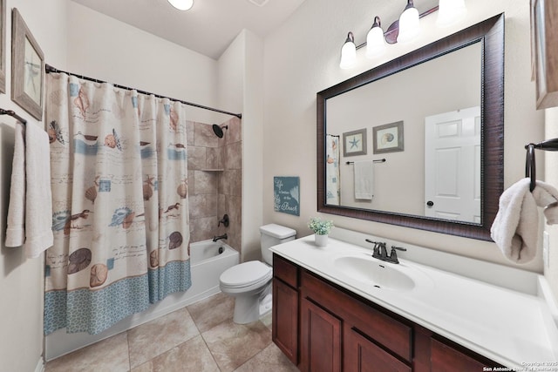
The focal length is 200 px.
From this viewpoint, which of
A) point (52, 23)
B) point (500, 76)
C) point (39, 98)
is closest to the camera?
point (500, 76)

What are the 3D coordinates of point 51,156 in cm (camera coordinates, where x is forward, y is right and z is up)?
(138, -161, 21)

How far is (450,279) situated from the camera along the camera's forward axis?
37.3 inches

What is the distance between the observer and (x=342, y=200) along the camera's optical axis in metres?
1.54

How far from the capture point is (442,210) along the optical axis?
1.08 meters

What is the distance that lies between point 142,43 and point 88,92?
1125 mm

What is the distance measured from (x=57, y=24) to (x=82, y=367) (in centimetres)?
259

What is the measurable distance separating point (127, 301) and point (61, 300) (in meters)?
0.41

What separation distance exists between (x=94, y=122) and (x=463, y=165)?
8.21ft

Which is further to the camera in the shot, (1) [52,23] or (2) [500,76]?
(1) [52,23]

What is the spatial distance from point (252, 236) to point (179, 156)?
116 cm

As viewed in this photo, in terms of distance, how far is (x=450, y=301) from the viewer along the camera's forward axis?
783 mm

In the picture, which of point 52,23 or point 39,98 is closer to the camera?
point 39,98

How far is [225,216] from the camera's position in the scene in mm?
2555

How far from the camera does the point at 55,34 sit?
153 cm

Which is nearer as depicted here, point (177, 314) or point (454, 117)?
point (454, 117)

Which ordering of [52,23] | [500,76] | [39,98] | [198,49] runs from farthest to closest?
[198,49]
[52,23]
[39,98]
[500,76]

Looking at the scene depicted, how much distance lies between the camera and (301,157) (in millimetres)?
1877

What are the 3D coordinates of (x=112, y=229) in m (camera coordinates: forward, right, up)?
(1.57, -1.34, -0.35)

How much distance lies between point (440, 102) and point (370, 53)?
21.4 inches

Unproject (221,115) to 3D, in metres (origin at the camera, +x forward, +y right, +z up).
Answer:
(2.59, -0.75, 0.93)

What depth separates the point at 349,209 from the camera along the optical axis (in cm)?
149

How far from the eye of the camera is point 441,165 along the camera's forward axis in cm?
107
